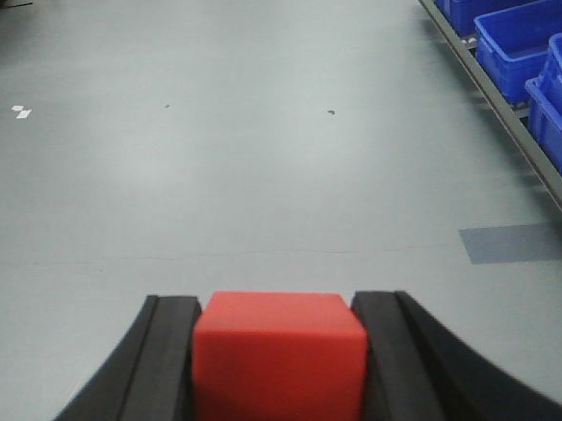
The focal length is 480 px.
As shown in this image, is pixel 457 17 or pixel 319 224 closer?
pixel 319 224

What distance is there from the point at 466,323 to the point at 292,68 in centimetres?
146.7

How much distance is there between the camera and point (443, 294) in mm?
1068

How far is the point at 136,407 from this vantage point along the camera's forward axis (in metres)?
0.076

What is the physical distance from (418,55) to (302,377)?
2233mm

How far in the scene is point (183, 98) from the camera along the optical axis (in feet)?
6.817

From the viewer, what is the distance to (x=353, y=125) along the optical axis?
1.180 meters

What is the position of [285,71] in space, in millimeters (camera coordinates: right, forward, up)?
(19, 2160, 636)

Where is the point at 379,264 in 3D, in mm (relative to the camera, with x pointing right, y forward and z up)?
(219, 1067, -121)

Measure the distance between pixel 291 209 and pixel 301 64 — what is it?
1303 mm

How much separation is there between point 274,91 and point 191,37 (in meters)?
0.774

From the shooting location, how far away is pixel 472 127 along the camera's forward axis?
3.777 feet

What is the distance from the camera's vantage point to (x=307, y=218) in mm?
1071

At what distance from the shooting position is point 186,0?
9.587 feet

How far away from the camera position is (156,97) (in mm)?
2109

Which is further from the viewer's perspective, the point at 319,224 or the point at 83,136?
the point at 83,136

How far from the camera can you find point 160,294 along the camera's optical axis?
1108 millimetres

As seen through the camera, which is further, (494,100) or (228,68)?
(228,68)

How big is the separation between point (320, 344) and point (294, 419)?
0.111ft

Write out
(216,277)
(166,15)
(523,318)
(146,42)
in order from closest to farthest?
(523,318), (216,277), (146,42), (166,15)

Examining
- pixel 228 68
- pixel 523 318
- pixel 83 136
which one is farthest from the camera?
pixel 228 68

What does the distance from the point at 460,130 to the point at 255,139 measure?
0.495 meters

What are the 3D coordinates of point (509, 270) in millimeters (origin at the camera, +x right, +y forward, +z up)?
(504, 1071, -133)
